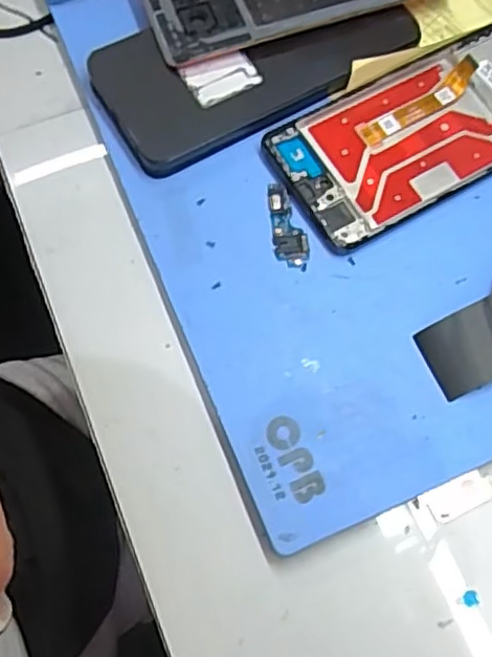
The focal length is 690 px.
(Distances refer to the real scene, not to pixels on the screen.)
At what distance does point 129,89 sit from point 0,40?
9.6 cm

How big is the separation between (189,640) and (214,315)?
136mm

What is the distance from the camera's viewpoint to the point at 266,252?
328 mm

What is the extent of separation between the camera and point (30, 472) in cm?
38.3

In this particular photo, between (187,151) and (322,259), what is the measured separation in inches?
3.36

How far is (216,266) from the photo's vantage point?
32.7cm

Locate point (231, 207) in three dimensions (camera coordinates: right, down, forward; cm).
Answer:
(-0.7, -5.9, 33.7)

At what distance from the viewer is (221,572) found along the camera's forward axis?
284 mm

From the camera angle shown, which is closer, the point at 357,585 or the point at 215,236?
the point at 357,585

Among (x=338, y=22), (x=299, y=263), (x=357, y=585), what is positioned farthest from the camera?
(x=338, y=22)

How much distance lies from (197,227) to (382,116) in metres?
0.113

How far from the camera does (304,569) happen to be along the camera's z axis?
0.943ft

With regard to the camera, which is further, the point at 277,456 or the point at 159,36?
the point at 159,36

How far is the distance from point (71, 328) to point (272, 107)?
0.487 ft

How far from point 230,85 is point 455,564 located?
24.8 cm

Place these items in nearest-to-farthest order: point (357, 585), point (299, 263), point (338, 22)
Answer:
point (357, 585), point (299, 263), point (338, 22)

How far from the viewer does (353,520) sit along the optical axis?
282mm

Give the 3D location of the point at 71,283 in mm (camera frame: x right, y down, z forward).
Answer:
(-83, -22, 335)

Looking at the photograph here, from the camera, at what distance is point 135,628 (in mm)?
515

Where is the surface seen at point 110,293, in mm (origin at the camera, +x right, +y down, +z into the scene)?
(-64, -17, 332)

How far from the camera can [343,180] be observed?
1.109 ft

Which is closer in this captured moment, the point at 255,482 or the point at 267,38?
the point at 255,482

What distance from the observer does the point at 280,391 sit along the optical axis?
304 mm
